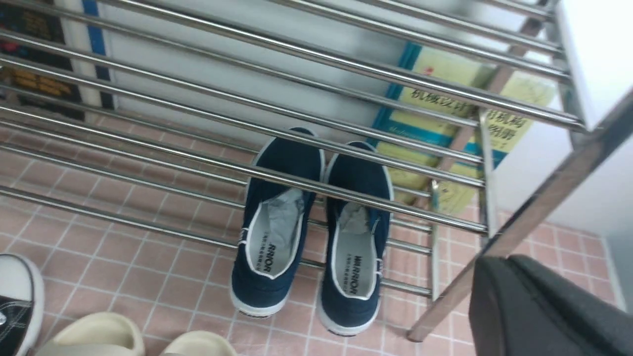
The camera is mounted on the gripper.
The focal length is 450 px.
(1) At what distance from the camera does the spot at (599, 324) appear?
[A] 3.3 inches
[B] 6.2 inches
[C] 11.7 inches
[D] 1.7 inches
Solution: A
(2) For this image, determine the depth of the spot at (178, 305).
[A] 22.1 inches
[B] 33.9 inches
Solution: A
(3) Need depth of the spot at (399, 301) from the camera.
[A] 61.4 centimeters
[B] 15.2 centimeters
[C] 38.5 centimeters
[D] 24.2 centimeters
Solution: A
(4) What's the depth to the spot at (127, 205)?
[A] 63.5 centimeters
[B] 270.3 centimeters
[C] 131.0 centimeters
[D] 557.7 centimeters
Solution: A
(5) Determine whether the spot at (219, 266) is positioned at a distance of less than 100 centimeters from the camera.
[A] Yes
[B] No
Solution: A
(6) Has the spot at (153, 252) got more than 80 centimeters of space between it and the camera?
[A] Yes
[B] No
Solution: B
